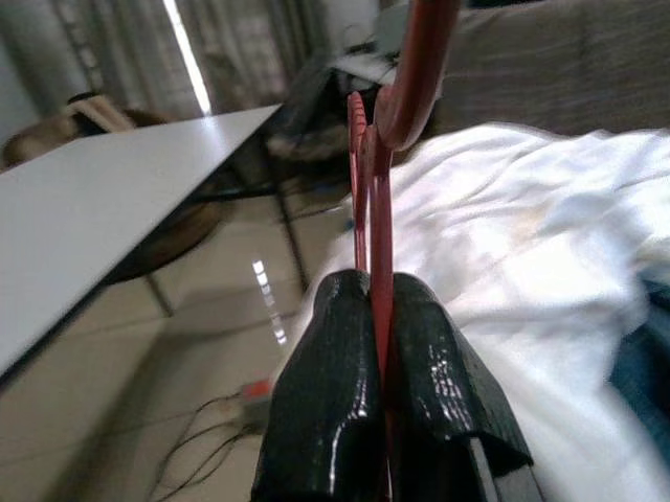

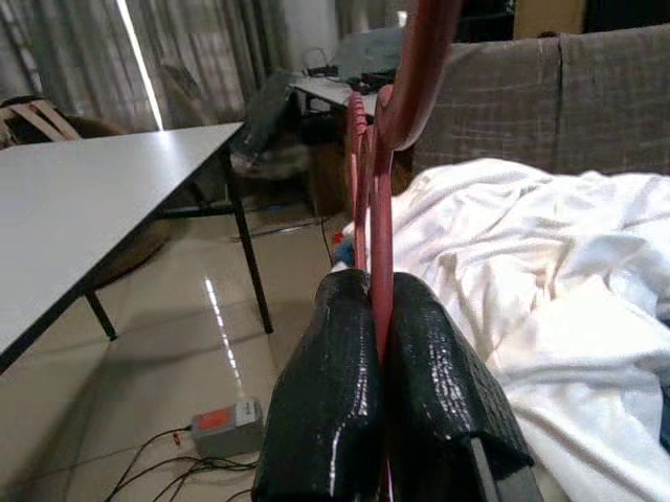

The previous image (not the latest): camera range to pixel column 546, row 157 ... 326 millimeters.
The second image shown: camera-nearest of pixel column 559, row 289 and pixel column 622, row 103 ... Pixel column 559, row 289.
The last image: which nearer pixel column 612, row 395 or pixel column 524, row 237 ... Pixel column 612, row 395.
